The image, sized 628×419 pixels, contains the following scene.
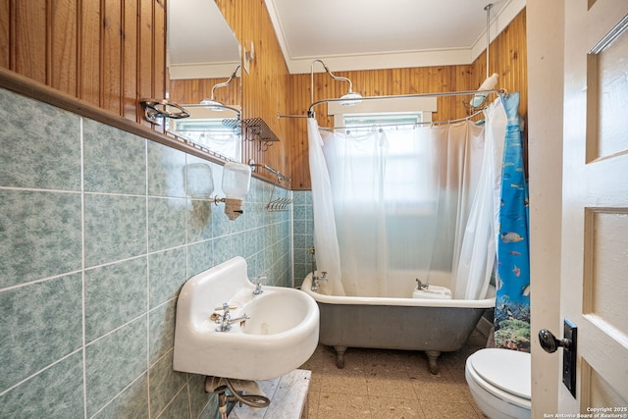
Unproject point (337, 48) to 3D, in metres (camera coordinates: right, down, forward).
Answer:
(0.24, -1.68, 2.52)

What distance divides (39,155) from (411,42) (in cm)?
295

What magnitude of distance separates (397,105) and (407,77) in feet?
1.18

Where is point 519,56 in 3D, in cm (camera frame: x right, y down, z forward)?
(161, -120, 190)

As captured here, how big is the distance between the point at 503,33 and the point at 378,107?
1146 millimetres

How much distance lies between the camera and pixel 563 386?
0.62 meters

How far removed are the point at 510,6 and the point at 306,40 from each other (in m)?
1.72

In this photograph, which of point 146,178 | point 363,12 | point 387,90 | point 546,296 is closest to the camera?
point 146,178

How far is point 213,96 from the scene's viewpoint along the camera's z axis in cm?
109

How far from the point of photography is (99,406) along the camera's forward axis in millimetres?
561

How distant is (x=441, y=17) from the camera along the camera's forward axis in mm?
2107

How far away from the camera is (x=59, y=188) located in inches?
18.8

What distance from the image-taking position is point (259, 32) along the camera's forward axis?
5.64 feet

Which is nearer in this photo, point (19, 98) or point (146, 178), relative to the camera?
point (19, 98)

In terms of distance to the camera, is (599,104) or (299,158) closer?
(599,104)

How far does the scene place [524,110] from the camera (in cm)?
183

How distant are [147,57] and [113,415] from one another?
957mm

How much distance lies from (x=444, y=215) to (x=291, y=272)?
1591mm

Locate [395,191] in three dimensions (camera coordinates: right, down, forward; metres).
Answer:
(0.73, -0.16, 2.16)

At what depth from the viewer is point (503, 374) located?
46.2 inches

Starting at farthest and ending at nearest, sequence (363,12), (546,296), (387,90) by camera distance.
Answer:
(387,90), (363,12), (546,296)

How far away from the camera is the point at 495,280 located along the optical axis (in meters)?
2.00
